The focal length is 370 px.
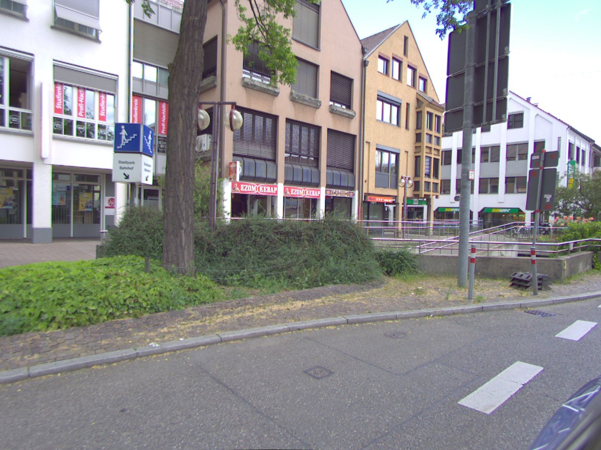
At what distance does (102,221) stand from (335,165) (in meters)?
14.7

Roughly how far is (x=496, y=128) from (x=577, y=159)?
7949mm

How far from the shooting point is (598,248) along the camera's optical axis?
483 inches

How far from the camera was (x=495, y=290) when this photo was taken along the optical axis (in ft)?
26.2

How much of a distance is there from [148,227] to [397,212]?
72.5 ft

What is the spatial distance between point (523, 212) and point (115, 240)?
2066 inches

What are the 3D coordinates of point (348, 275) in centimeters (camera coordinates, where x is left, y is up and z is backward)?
(-96, -99, -767)

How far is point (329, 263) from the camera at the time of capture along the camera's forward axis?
26.3ft

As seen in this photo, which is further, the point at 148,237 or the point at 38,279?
the point at 148,237

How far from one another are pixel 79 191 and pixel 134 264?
19.2 m

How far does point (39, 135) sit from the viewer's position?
1390 cm

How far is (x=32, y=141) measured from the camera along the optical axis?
1381cm

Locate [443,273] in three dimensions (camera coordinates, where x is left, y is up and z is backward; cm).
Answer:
(-354, -115, -955)

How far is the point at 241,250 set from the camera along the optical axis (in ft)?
27.8

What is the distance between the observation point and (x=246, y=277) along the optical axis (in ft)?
24.8

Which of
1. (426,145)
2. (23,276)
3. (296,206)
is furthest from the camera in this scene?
(426,145)

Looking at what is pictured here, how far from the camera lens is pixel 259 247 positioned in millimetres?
8478

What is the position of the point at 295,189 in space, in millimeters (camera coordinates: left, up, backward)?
(318, 1870, -20162)

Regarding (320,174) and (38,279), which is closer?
(38,279)

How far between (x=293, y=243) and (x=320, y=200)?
43.4ft

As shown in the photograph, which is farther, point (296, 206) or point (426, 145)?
point (426, 145)

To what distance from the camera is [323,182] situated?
2171cm

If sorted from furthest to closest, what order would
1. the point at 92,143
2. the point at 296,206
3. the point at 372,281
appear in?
the point at 296,206 → the point at 92,143 → the point at 372,281
